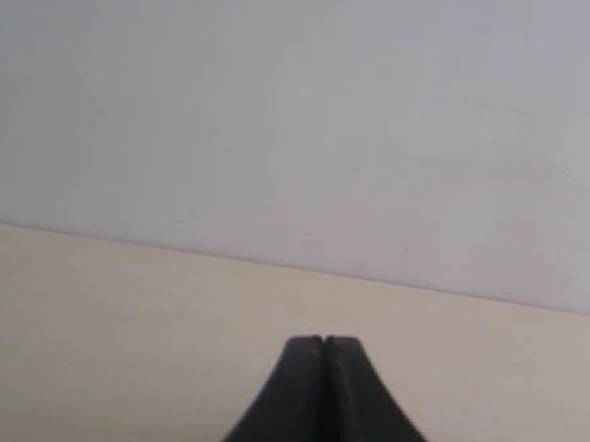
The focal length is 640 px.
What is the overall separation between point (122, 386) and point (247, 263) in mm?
256

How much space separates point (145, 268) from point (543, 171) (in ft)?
1.451

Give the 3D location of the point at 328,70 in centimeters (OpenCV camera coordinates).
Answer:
(3.4, -15.3, 64.5)

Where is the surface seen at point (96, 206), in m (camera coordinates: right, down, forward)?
(-0.212, -0.015, 0.696)

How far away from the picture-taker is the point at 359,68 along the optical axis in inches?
25.41

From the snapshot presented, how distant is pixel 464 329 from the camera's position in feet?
2.201

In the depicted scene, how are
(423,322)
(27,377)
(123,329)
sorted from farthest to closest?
1. (423,322)
2. (123,329)
3. (27,377)

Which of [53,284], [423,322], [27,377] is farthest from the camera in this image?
[423,322]

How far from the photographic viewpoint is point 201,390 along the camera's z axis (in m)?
0.496

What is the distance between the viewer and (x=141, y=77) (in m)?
0.642

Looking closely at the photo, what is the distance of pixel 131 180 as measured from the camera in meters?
0.685

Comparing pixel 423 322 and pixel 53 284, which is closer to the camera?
pixel 53 284

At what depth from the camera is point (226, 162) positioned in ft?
2.234

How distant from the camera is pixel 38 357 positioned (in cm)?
50.0

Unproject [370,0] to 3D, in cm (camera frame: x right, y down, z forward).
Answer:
(7.3, -21.5, 61.9)

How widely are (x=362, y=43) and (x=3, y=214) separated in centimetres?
41.7

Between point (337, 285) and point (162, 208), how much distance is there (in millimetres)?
210

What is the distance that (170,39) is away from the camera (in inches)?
24.75

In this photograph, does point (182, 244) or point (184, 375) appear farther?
point (182, 244)

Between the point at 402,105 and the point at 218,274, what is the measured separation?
0.263 metres

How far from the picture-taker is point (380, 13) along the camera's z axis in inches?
24.58

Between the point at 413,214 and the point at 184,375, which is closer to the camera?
the point at 184,375

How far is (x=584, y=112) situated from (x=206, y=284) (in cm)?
43.8
